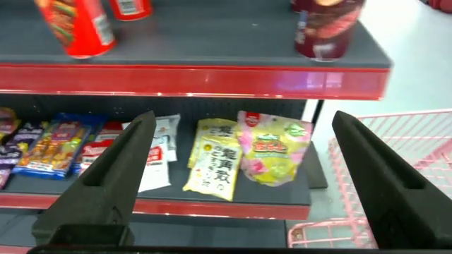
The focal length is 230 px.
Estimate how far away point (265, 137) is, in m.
0.557
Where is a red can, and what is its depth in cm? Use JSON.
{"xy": [328, 17], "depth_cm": 25.4}
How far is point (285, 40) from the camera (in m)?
0.329
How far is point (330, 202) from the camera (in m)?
1.175
